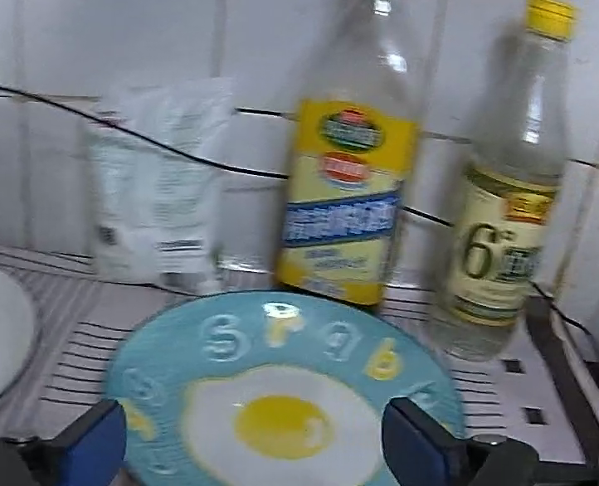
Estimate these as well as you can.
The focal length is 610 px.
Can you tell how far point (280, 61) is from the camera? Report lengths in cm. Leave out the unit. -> 42.0
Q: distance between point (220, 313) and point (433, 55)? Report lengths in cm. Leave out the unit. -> 23.1
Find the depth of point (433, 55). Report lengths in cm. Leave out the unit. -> 41.4
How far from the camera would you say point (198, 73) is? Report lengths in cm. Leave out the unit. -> 42.3
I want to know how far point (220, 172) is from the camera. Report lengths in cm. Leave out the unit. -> 42.3
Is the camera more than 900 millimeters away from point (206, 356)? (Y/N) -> N.
